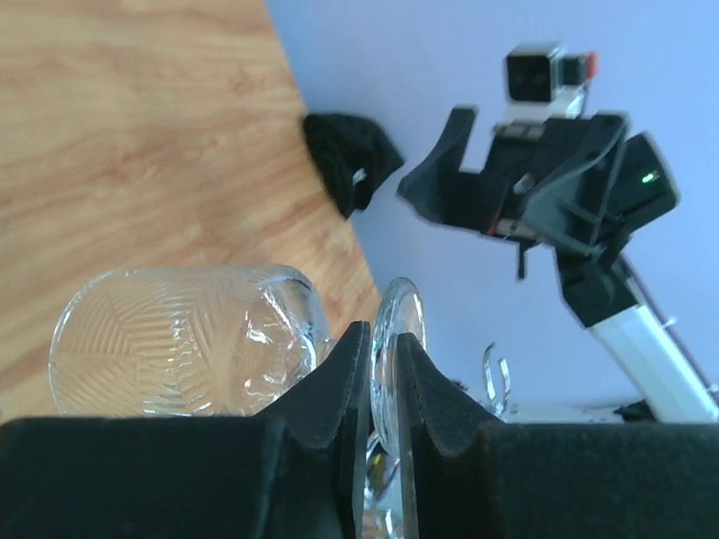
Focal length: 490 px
- If you measured straight from the point at x=153, y=408 to the point at x=654, y=135 with a ruler, what would you get?
- The 3D distance between the point at x=153, y=408 and the point at x=654, y=135 comes to 763 mm.
- For this photo, is the point at x=442, y=408 or the point at x=654, y=135 closer to the camera?
- Of the point at x=442, y=408 and the point at x=654, y=135, the lower depth value goes to the point at x=442, y=408.
- Range to the point at x=255, y=235?
- The distance between the lens and the point at x=255, y=235 is 563 mm.
- Looking at this photo, what's the depth of the point at x=481, y=127?
- The photo places the point at x=481, y=127 at a depth of 762 mm.
